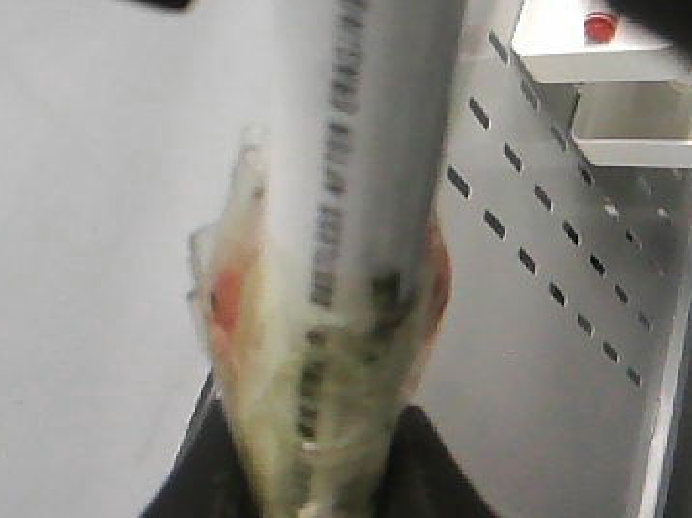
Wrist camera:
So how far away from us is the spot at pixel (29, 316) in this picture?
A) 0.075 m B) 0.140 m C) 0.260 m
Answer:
C
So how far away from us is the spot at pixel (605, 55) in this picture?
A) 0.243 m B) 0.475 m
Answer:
B
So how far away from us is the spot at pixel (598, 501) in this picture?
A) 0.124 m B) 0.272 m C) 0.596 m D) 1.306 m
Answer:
C
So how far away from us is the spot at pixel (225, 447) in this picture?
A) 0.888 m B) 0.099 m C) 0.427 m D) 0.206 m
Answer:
B
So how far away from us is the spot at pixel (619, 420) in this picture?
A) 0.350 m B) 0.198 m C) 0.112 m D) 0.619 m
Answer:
D
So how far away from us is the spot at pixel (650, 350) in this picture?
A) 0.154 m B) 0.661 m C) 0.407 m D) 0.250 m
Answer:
B
